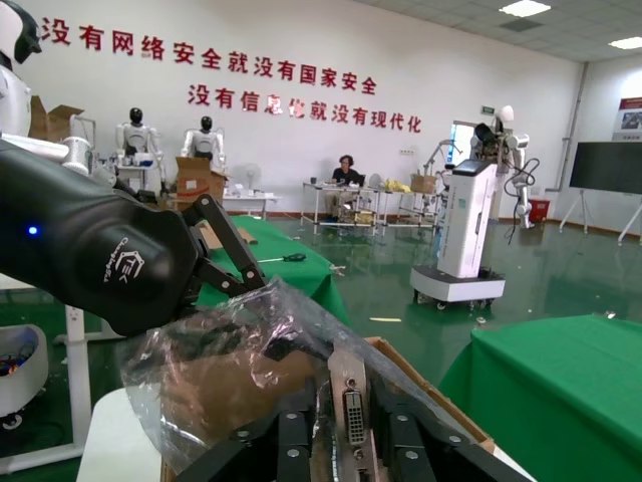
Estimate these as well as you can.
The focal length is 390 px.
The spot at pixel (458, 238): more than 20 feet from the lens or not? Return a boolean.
false
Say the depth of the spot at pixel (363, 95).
Roughly 20.4 feet.
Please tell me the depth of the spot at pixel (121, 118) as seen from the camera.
Looks like 16.7 feet.
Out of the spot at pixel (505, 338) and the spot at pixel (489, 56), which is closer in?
That's the spot at pixel (505, 338).
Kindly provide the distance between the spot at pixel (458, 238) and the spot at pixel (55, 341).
Just about 9.3 feet.
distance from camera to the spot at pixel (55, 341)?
It's roughly 7.3 feet from the lens.
